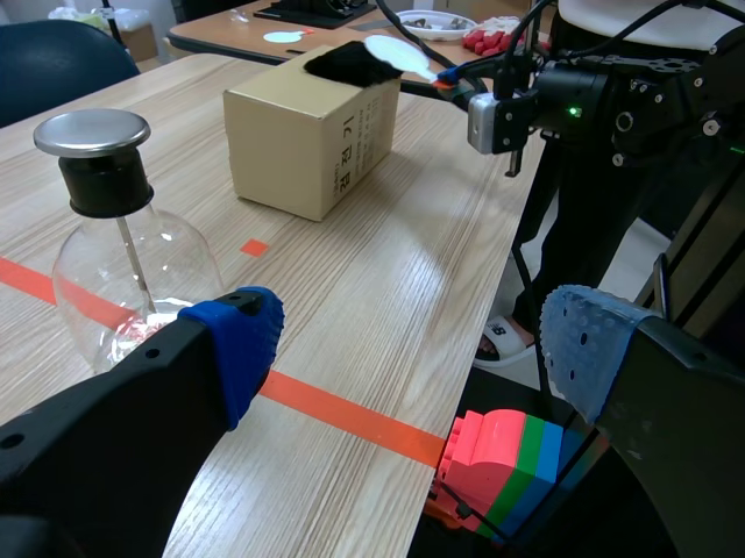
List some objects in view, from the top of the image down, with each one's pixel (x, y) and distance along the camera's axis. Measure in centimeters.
- white plate: [439, 20], 97.7 cm
- white plastic bag: [126, 20], 184.1 cm
- red fruit: [472, 40], 87.4 cm
- red fruit: [490, 41], 84.9 cm
- beige cardboard box: [141, 42], 195.9 cm
- black fuzzy brush: [350, 63], 42.6 cm
- dark blue chair: [45, 64], 59.3 cm
- beige cardboard box: [299, 141], 38.0 cm
- glass jar: [129, 267], 24.9 cm
- white slide sandal: [510, 349], 120.3 cm

